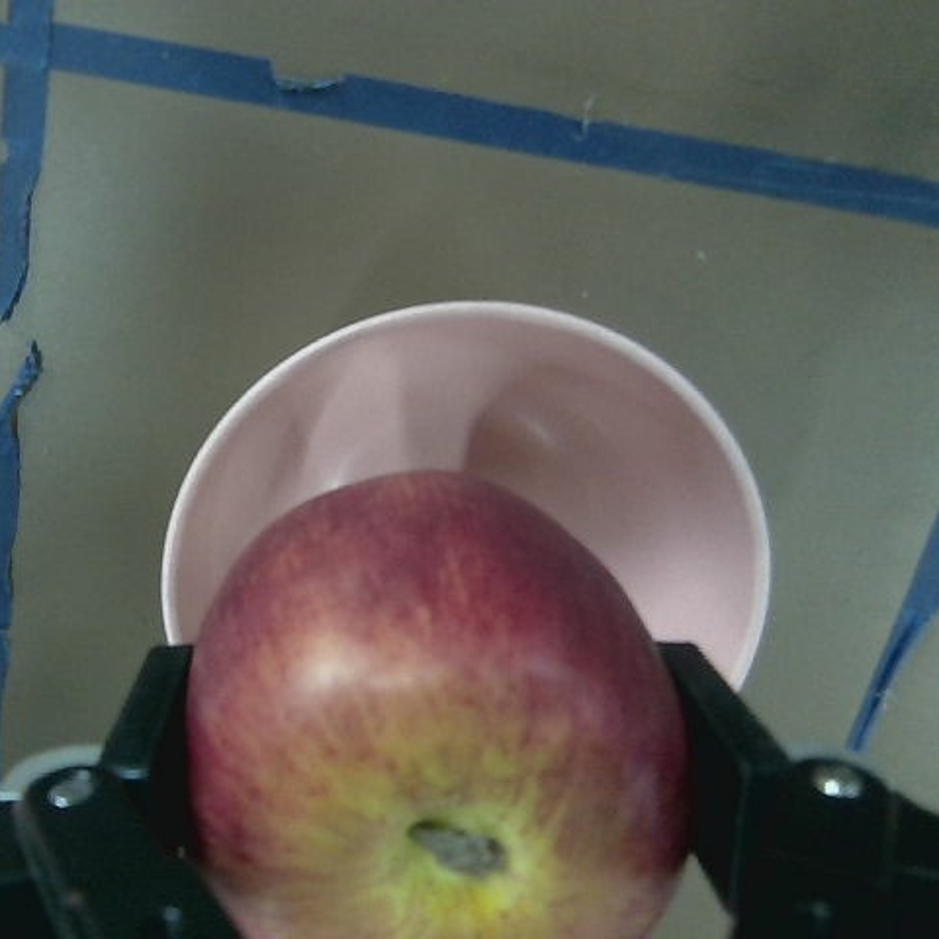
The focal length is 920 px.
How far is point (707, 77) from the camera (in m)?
0.203
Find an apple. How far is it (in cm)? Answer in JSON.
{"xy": [437, 738], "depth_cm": 11.0}
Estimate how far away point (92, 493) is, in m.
0.235
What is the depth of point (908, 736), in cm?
25.4
